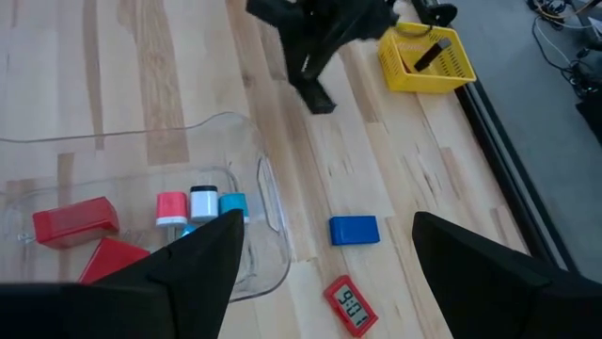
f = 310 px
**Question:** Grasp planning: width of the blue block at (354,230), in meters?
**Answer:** 0.038

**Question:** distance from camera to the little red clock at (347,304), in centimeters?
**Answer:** 35.6

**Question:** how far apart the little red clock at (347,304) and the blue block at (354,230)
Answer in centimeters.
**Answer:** 8.9

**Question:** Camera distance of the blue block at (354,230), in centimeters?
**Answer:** 38.9

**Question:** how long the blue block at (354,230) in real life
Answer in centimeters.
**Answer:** 6.5

